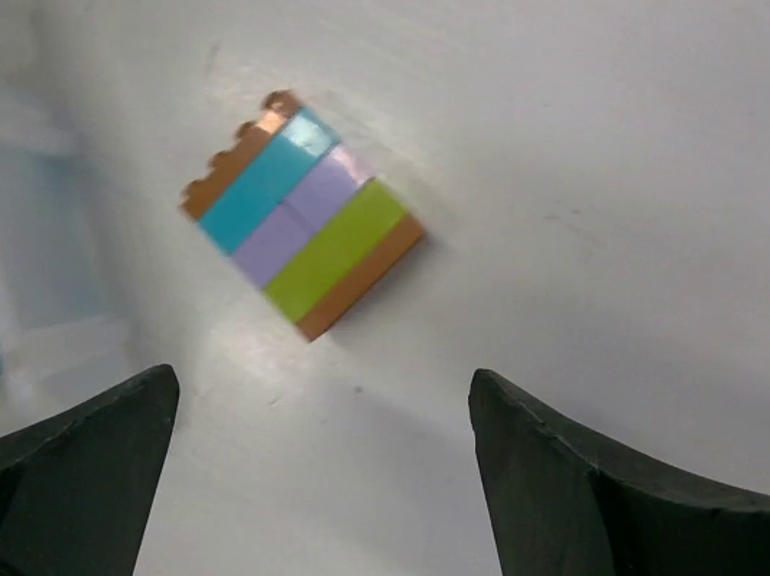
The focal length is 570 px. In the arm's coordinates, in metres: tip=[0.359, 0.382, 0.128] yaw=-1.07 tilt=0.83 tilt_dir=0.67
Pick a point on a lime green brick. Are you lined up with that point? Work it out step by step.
Lime green brick: at (369, 217)
Going straight down, the gripper lands at: (375, 339)
Gap right in the image ~ 0.004 m
Gap up in the image ~ 0.049 m
Image right, in the arm's axes = (cos(yaw), sin(yaw)) = (cos(-1.07), sin(-1.07)) = (0.480, -0.877)
Image up, in the arm's axes = (-sin(yaw), cos(yaw)) = (0.877, 0.480)
Move = gap right * image right + gap up * image up = 0.004 * (0.480, -0.877) + 0.049 * (0.877, 0.480) = (0.045, 0.020) m
Goal = tip + move = (0.359, 0.382) + (0.045, 0.020) = (0.404, 0.402) m
Length of the move = sqrt(0.045**2 + 0.020**2) = 0.049 m
Lined up (within 0.02 m)? 0.049 >= 0.02, so no
